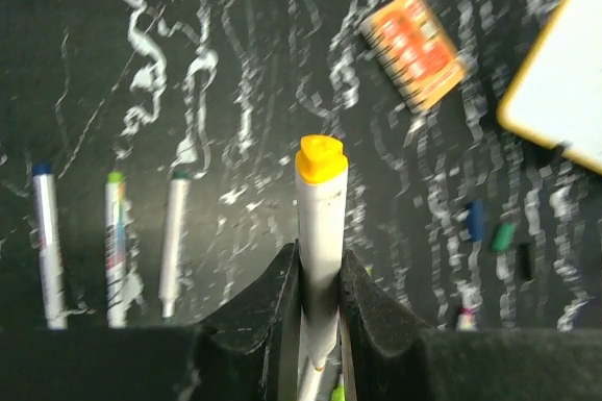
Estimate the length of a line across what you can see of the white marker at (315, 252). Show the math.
Physical span ≈ 1.3 cm
Edge pixels: (300, 252), (342, 252)
Apparent span = 342 − 300 = 42 px
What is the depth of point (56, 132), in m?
0.28
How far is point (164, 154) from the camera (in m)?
0.31
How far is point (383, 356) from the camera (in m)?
0.04
